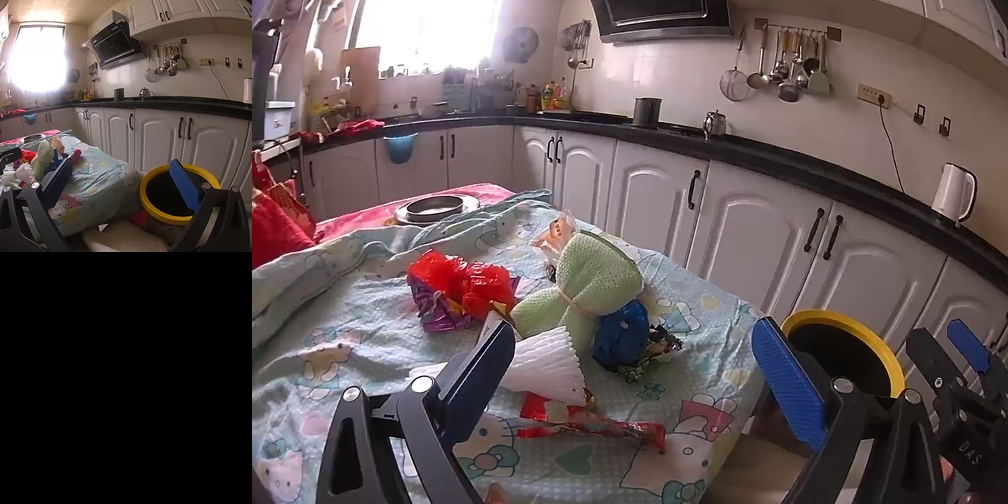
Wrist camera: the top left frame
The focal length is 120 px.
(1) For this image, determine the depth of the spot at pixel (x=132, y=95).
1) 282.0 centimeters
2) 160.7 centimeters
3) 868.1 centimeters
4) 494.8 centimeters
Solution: 2
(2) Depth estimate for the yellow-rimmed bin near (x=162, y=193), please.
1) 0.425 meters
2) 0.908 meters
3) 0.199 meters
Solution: 1
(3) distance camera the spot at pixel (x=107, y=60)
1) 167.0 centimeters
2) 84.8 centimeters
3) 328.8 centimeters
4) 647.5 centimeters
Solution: 1
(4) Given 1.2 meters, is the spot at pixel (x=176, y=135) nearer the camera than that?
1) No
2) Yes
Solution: 2
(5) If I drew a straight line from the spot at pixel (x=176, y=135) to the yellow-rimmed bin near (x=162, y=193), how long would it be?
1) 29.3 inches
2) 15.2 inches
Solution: 2
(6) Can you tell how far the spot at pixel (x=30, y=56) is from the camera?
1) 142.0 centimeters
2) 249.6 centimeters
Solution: 1
